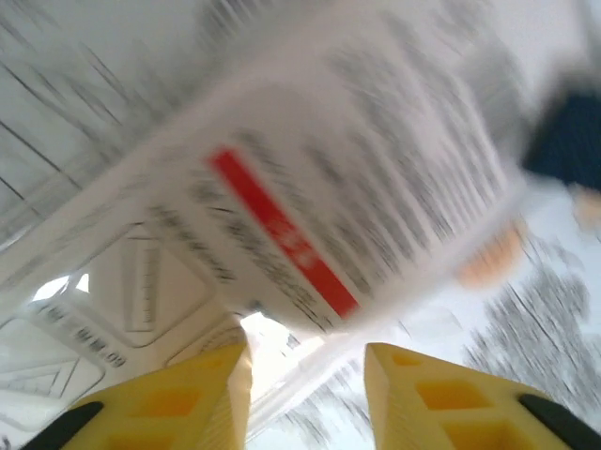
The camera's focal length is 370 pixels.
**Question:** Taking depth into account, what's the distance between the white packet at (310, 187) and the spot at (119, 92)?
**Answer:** 0.05 m

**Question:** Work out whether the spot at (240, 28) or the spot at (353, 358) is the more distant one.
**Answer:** the spot at (353, 358)

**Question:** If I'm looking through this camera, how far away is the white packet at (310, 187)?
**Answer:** 0.10 m

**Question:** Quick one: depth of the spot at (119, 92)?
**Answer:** 0.08 m

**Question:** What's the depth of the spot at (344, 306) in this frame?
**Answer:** 0.11 m

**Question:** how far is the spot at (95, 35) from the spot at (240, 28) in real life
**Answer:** 0.03 m

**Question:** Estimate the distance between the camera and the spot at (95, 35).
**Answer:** 0.07 m

